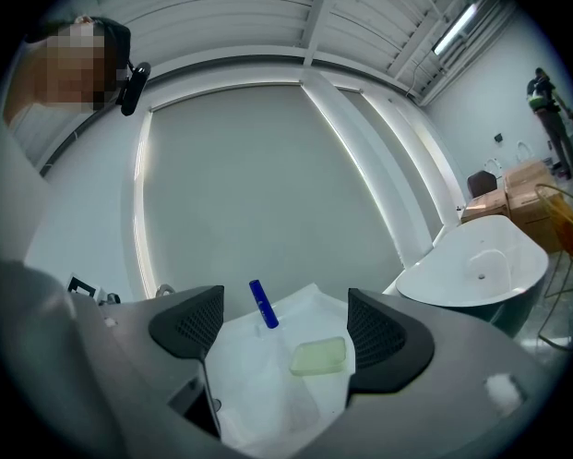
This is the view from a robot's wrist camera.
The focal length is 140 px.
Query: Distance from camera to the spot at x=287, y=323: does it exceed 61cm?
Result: no
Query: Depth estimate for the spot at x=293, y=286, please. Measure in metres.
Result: approx. 0.710m
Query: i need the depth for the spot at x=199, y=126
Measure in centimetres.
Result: approx. 77.2cm
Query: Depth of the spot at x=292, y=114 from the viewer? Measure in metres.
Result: approx. 0.991m
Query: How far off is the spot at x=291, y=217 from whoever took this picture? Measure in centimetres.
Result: approx. 78.9cm
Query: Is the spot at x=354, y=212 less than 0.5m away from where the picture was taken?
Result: no
